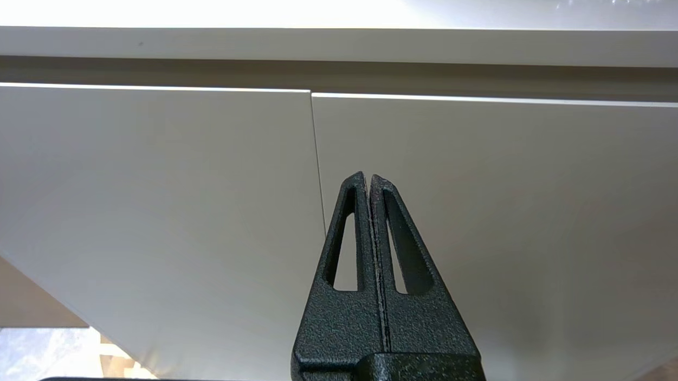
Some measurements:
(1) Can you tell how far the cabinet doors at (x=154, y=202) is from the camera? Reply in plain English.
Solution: That's 0.41m.
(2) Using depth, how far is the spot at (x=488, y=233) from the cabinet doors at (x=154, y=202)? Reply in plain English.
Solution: About 0.38m.
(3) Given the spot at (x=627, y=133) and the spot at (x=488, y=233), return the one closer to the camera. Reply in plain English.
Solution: The spot at (x=627, y=133).
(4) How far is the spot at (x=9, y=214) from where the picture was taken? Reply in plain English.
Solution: 0.46m or so.
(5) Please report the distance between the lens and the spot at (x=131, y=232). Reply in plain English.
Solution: Its depth is about 0.46m.
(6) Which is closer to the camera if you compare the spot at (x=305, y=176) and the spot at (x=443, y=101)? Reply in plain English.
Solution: Closer: the spot at (x=443, y=101)
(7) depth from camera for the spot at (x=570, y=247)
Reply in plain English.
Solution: I'd estimate 0.38m.
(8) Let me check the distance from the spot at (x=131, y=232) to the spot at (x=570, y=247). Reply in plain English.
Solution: That's roughly 0.53m.
